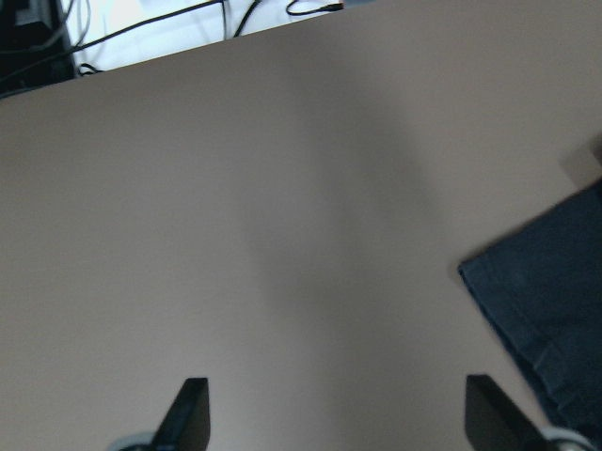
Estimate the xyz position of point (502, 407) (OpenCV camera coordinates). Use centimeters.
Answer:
(5.3, 4.7, 11.5)

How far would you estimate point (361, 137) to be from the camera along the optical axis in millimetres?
445

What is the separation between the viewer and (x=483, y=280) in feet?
1.283

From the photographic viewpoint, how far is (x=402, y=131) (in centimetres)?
44.7

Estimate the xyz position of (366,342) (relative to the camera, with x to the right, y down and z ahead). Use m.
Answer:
(0.055, 0.098, 0.373)

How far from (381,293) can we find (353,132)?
0.167 m

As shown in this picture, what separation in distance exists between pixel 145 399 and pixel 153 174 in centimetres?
20.2

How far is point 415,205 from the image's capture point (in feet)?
1.385

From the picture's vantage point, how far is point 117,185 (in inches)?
16.56

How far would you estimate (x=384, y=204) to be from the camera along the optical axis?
42.2cm

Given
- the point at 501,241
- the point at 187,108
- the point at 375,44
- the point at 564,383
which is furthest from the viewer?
the point at 375,44

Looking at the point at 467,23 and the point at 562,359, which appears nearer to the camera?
the point at 562,359

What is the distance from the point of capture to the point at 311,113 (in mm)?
455

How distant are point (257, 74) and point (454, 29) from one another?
22.7 centimetres

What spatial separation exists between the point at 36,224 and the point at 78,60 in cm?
24.4

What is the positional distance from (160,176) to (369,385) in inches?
10.53

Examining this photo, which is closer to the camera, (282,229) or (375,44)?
(282,229)

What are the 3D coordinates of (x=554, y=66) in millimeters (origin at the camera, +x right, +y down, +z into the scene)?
(276, -176, 475)

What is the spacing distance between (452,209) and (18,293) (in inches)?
16.10

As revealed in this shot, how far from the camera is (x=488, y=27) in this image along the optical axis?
488 millimetres

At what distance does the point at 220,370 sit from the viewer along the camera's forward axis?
1.205 feet

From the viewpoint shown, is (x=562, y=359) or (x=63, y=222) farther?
(x=63, y=222)

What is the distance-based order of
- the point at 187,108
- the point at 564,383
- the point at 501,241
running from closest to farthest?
1. the point at 564,383
2. the point at 501,241
3. the point at 187,108
